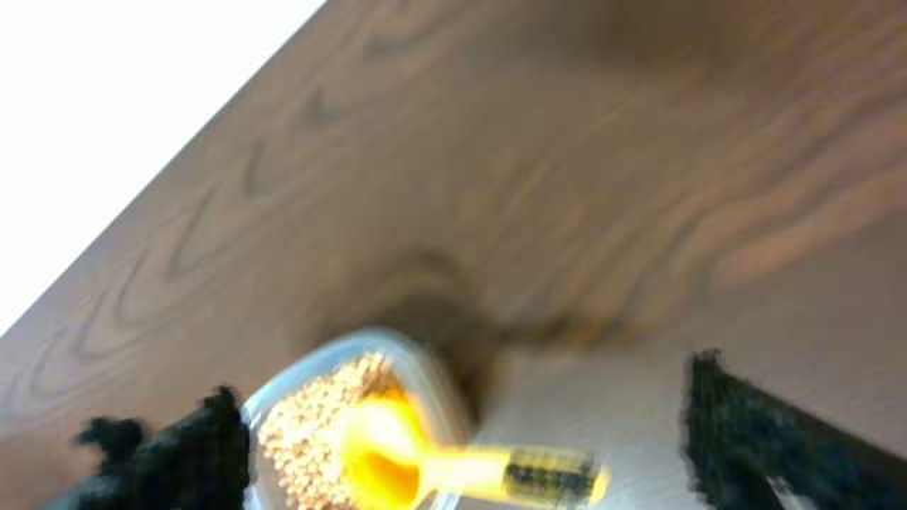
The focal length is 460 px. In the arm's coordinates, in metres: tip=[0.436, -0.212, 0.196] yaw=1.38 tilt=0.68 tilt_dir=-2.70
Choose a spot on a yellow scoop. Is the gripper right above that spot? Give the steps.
Yellow scoop: at (401, 468)
Where the gripper would land: (597, 343)
Offset right in the picture: about -0.107 m
Offset up in the picture: about -0.075 m
Picture right, in the arm's axes = (cos(yaw), sin(yaw)) = (cos(1.38), sin(1.38)) = (0.190, 0.982)
Picture up, in the arm's axes = (-sin(yaw), cos(yaw)) = (-0.982, 0.190)
Move = offset right * picture right + offset up * picture up = -0.107 * (0.190, 0.982) + (-0.075) * (-0.982, 0.190) = (0.053, -0.119) m
Goal = tip + move = (0.436, -0.212) + (0.053, -0.119) = (0.489, -0.331) m
Distance to move = sqrt(0.053^2 + (-0.119)^2) = 0.130 m
Lined up (within 0.02 m)? 0.130 >= 0.02, so no
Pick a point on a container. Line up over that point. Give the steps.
Container: at (420, 374)
Where the gripper would land: (597, 343)
Offset right in the picture: about -0.088 m
Offset up in the picture: about -0.016 m
Picture right, in the arm's axes = (cos(yaw), sin(yaw)) = (cos(1.38), sin(1.38)) = (0.190, 0.982)
Picture up, in the arm's axes = (-sin(yaw), cos(yaw)) = (-0.982, 0.190)
Move = offset right * picture right + offset up * picture up = -0.088 * (0.190, 0.982) + (-0.016) * (-0.982, 0.190) = (-0.001, -0.089) m
Goal = tip + move = (0.436, -0.212) + (-0.001, -0.089) = (0.435, -0.301) m
Distance to move = sqrt((-0.001)^2 + (-0.089)^2) = 0.089 m
Already lined up (within 0.02 m)? 0.089 >= 0.02, so no
